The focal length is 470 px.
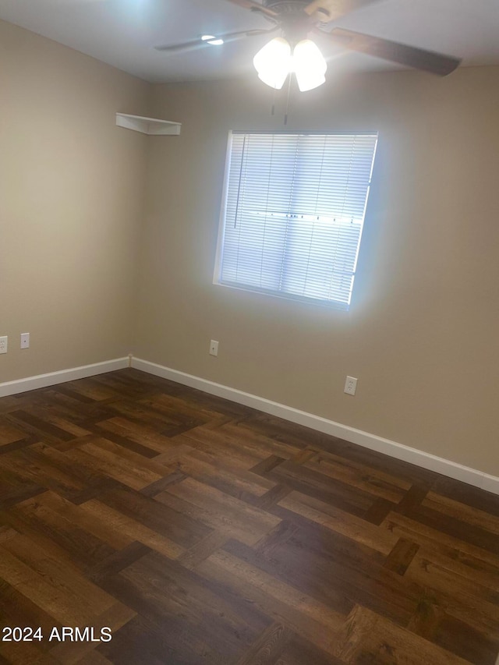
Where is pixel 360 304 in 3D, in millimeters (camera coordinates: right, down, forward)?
(737, -186, 3143)

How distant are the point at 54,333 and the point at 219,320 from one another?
124 centimetres

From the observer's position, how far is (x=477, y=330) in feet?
9.13

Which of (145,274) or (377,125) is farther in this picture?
(145,274)

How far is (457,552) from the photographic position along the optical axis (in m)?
2.24

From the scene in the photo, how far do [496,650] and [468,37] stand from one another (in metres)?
2.60

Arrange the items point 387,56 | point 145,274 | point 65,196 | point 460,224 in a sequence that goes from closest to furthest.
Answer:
point 387,56
point 460,224
point 65,196
point 145,274

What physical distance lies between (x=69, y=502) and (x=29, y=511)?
172mm

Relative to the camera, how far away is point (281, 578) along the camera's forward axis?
191 centimetres

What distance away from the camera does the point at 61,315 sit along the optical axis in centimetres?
355

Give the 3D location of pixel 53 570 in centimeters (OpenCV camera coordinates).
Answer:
(-74, 90, 179)

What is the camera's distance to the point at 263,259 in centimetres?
354

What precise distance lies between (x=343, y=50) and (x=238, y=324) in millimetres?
1935

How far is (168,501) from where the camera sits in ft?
7.62

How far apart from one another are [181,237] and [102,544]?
2.52 metres

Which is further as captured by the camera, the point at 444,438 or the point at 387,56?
the point at 444,438

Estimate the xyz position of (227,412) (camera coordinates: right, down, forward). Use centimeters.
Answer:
(-16, 59, 352)

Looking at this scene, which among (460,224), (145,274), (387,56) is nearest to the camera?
(387,56)

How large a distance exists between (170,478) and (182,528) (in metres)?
0.43

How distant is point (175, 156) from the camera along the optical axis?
3.81 m

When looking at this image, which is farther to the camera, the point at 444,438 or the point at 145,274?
the point at 145,274

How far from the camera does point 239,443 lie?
304 centimetres

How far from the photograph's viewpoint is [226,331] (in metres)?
3.74
